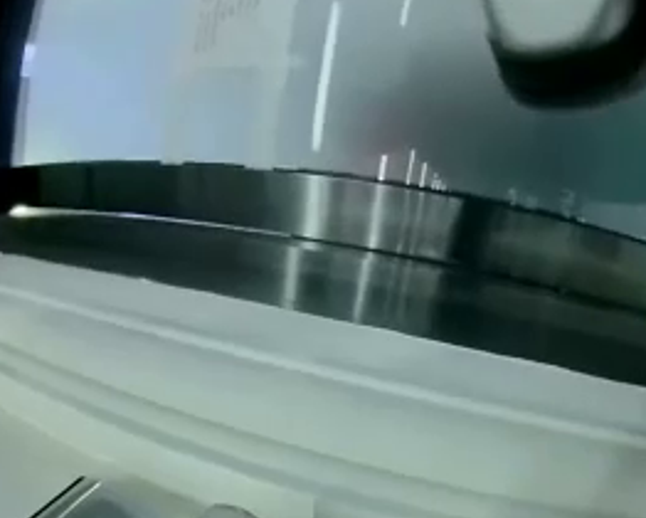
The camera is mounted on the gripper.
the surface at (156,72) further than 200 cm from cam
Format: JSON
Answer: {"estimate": false}
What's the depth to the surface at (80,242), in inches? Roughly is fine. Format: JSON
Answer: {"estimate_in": 30}
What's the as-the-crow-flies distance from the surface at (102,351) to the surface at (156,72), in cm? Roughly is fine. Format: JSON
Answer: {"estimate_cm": 63}
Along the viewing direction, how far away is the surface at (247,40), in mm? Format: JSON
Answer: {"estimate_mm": 646}
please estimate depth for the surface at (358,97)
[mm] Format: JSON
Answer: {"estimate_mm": 589}
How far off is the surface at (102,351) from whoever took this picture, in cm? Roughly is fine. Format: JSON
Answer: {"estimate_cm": 29}
